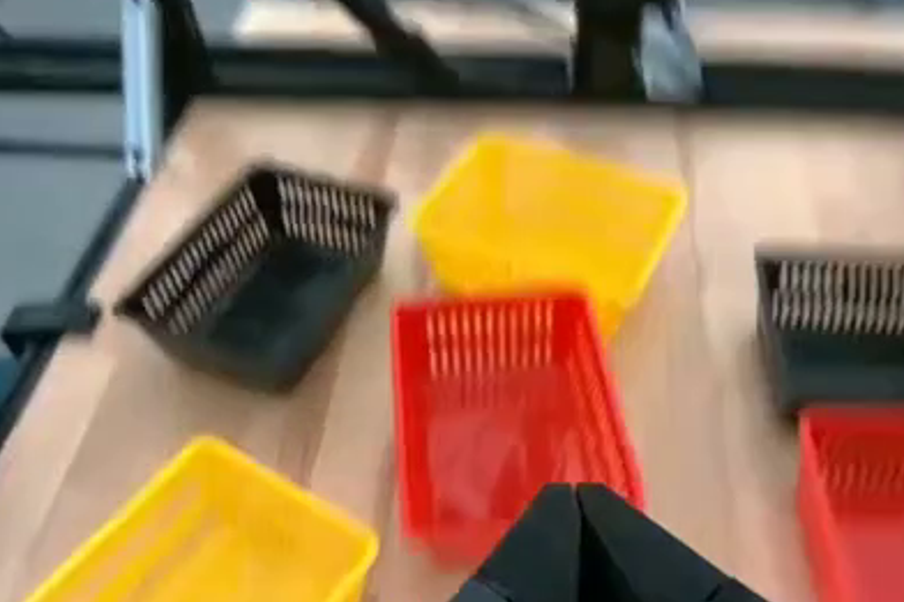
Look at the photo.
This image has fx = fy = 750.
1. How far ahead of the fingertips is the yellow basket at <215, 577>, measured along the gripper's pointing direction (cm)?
21.9 cm
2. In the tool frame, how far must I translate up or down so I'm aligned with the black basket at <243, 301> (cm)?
Down 6.6 cm
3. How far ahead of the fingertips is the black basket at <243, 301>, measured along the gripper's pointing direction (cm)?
39.0 cm
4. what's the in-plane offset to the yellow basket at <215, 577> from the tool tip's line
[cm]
Left 15.2 cm / down 16.5 cm
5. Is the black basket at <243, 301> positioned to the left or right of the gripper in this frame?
Left
